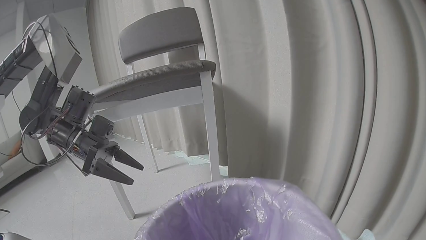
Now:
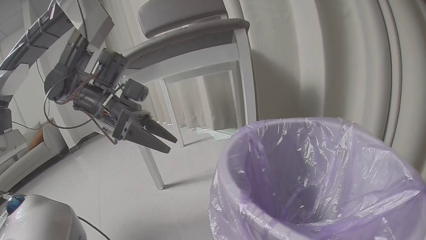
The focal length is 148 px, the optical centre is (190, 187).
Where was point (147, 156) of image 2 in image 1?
[115, 185]
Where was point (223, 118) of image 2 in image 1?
[196, 145]
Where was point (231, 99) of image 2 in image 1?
[204, 128]
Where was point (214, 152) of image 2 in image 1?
[185, 181]
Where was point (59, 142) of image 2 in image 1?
[38, 153]
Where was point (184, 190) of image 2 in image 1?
hidden
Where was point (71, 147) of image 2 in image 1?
[49, 160]
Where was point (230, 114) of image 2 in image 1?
[203, 141]
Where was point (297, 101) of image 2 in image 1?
[264, 135]
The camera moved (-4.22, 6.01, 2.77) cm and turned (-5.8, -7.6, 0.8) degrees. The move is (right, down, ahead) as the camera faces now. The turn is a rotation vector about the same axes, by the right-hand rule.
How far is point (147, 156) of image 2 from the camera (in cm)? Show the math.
Match in image 1: (115, 185)
Lens distortion: too large to triangulate
Depth ≈ 47.4 cm
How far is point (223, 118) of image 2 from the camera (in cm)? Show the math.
Match in image 1: (196, 145)
Lens distortion: too large to triangulate
Depth ≈ 79.1 cm
